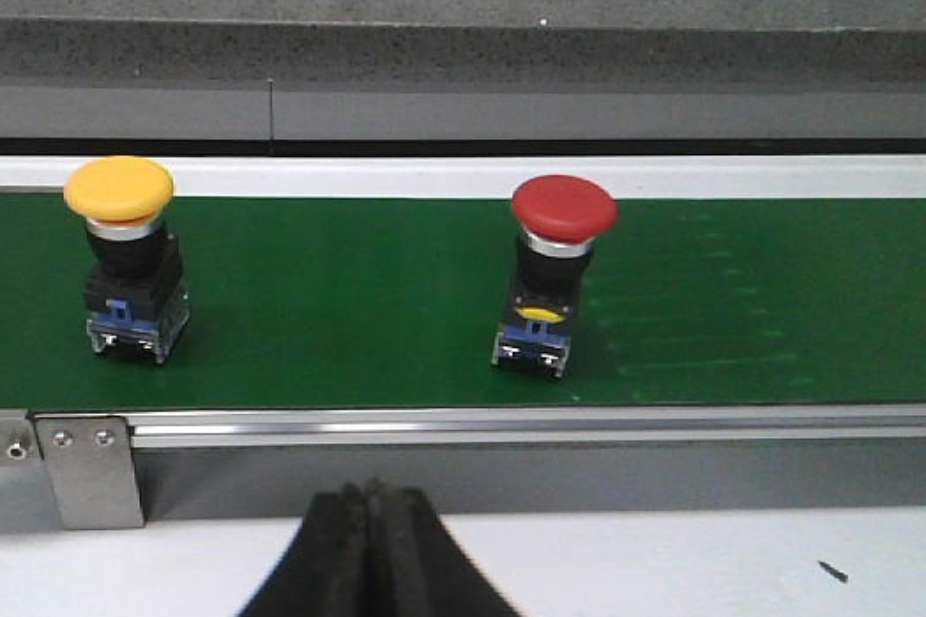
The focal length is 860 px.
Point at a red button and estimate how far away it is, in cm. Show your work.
Position in the image: (559, 207)
Edge pixels: (513, 209), (615, 209)
Span in the image = 615 - 513 = 102 px
Physical span ≈ 3.7 cm
Depth = focal length · physical span / span in the image = 860 · 3.7 / 102 = 31.2 cm
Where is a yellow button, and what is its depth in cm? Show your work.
Position in the image: (115, 186)
Edge pixels: (64, 189), (174, 189)
Span in the image = 174 - 64 = 110 px
Physical span ≈ 3.8 cm
Depth = focal length · physical span / span in the image = 860 · 3.8 / 110 = 29.7 cm
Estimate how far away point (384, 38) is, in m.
0.554
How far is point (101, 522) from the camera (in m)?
0.370
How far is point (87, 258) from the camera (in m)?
0.402
